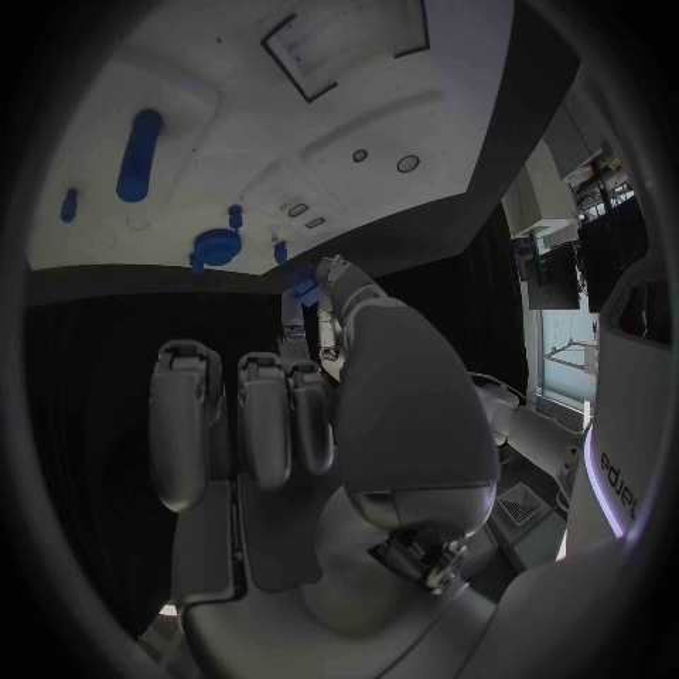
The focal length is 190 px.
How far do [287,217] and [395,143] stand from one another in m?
0.134

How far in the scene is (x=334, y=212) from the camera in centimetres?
22.2

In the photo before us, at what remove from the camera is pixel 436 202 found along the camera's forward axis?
23.9 cm

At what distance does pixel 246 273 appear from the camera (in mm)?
362

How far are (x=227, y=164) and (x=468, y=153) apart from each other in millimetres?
226

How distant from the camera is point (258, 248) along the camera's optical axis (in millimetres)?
269

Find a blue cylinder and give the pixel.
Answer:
(136, 154)

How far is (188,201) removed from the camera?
12.5 centimetres

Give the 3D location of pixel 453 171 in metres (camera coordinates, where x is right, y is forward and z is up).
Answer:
(0.136, 0.162, 0.153)

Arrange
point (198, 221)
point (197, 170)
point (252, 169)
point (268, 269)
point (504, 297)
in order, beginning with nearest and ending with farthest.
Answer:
point (197, 170)
point (252, 169)
point (198, 221)
point (268, 269)
point (504, 297)

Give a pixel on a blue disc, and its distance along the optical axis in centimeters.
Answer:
(219,245), 19.6 centimeters

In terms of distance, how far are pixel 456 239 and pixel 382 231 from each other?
10.14 inches

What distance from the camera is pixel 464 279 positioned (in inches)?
47.88

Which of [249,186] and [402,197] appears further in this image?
[402,197]

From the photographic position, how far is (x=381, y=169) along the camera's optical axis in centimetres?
15.3

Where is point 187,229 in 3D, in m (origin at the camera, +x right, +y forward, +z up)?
(-0.161, 0.160, 0.095)

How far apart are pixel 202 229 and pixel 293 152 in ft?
0.425

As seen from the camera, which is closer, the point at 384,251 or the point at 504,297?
the point at 384,251

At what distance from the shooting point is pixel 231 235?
0.199m
